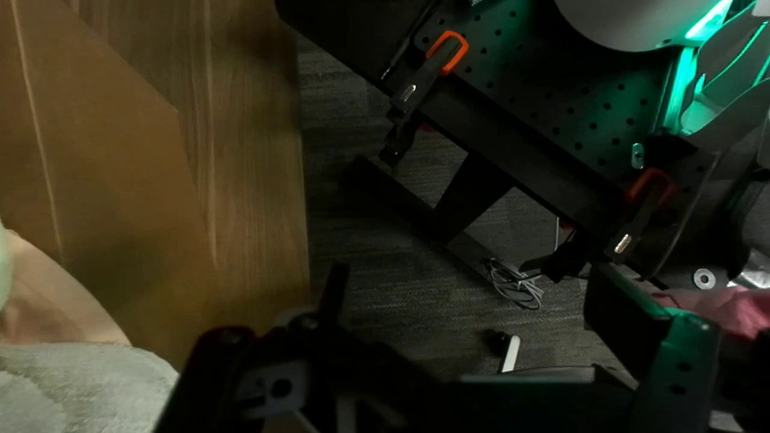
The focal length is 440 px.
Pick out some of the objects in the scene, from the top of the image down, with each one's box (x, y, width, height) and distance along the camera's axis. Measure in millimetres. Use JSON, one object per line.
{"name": "black perforated metal plate", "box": [414, 0, 263, 186], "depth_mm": 422}
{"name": "orange black clamp", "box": [380, 31, 89, 136], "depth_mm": 410}
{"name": "orange black clamp", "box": [605, 168, 71, 96], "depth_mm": 388}
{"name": "gray cable bundle", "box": [487, 258, 57, 52], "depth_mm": 850}
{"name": "metal washer", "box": [692, 268, 24, 22], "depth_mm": 403}
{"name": "red cloth", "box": [650, 286, 120, 54], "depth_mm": 215}
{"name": "white fuzzy cloth", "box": [0, 343, 177, 90], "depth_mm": 227}

